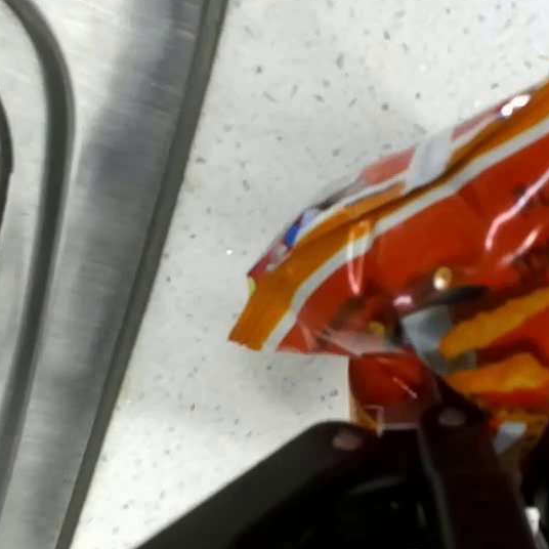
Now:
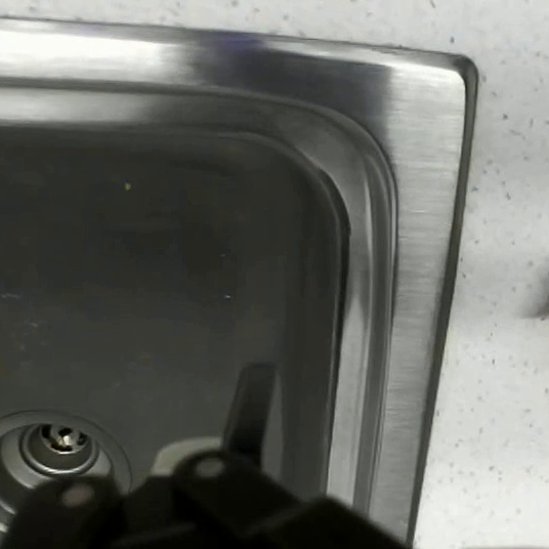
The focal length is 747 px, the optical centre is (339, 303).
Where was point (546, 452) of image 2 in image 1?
hidden
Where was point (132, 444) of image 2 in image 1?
out of view
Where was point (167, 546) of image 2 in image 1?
on the gripper
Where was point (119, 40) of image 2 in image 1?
out of view
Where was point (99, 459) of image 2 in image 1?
out of view
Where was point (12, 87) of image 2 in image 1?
out of view
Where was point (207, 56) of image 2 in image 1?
out of view
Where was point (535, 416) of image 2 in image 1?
hidden
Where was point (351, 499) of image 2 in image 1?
out of view
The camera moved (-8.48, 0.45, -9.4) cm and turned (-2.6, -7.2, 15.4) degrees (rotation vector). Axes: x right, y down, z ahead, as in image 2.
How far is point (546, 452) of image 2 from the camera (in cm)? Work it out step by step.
Same point in image 1: hidden, so can't triangulate
Depth by eye ~ 40.6 cm
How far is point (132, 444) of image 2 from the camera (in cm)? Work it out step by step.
Same point in image 1: out of view, so can't triangulate
Depth by eye ~ 52.8 cm
